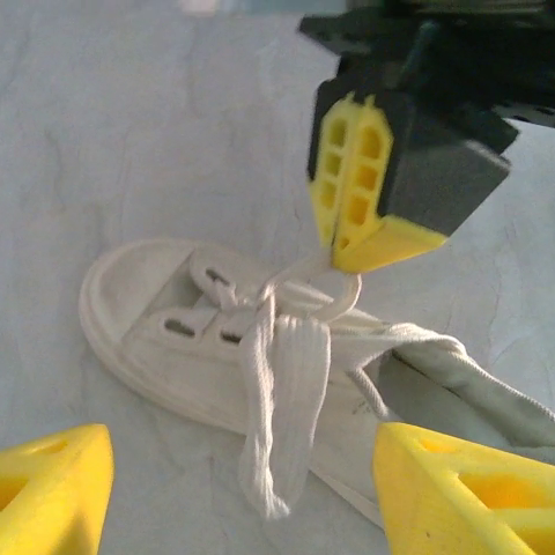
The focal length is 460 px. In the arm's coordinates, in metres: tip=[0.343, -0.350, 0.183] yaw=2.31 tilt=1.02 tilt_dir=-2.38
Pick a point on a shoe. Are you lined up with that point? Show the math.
Shoe: pixel (223, 340)
Where the gripper would land if lowered straight down: (251, 520)
Offset right in the picture ≈ -0.011 m
Offset up in the picture ≈ 0.074 m
Picture right, in the arm's axes = (cos(yaw), sin(yaw)) = (cos(2.31), sin(2.31)) = (-0.674, 0.739)
Picture up, in the arm's axes = (-sin(yaw), cos(yaw)) = (-0.739, -0.674)
Move = offset right × picture right + offset up × picture up = -0.011 × (-0.674, 0.739) + 0.074 × (-0.739, -0.674) = (-0.047, -0.058) m
New position = tip + move = (0.343, -0.350) + (-0.047, -0.058) = (0.296, -0.408) m
Length of the move = √((-0.047)² + (-0.058)²) = 0.075 m
Lined up (within 0.02 m)? 0.075 ≥ 0.02, so no
